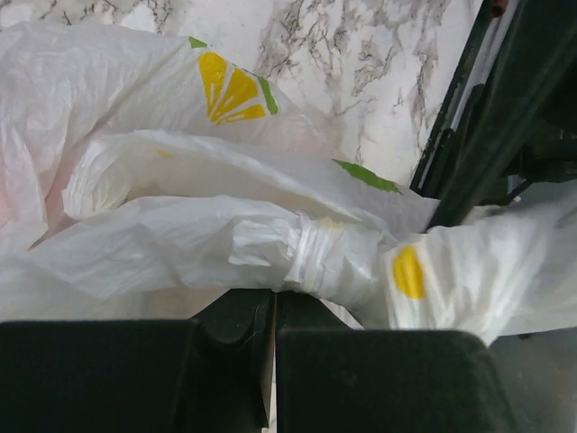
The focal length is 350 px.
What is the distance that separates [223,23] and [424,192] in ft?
0.90

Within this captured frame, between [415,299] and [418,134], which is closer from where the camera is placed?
[415,299]

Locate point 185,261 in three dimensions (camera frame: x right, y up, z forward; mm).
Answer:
(-31, -12, 103)

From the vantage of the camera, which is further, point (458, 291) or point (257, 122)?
point (257, 122)

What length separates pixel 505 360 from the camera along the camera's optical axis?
1.579 feet

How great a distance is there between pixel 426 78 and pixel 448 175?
0.392 ft

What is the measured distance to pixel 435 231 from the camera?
0.331 ft

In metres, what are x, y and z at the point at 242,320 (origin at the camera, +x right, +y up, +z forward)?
(-0.011, -0.022, 0.078)

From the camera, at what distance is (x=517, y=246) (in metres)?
0.10

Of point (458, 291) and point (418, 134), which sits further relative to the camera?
point (418, 134)

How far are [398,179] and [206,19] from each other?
0.24 meters

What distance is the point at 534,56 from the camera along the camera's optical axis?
82mm

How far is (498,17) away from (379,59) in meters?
0.27

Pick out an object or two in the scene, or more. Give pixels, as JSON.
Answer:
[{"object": "plastic bag", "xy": [162, 248]}]

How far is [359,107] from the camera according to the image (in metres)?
0.36

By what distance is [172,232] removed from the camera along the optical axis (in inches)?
3.99

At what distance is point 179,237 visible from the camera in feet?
0.33

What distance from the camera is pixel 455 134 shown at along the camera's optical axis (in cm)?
44.6
